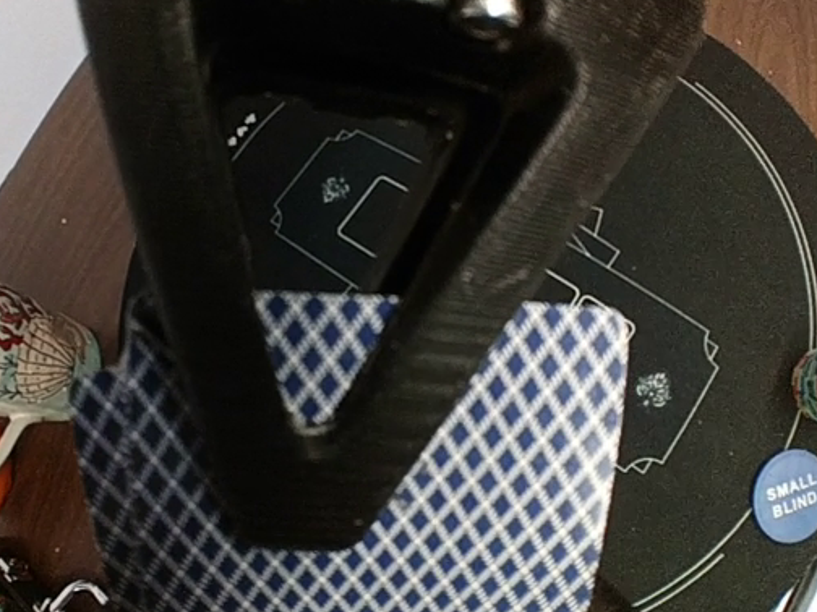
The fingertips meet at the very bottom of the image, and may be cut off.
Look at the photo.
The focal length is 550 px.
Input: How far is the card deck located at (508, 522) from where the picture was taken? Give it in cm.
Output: 6.2
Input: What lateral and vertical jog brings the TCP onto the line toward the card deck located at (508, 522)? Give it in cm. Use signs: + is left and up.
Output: [-1.7, 3.7]
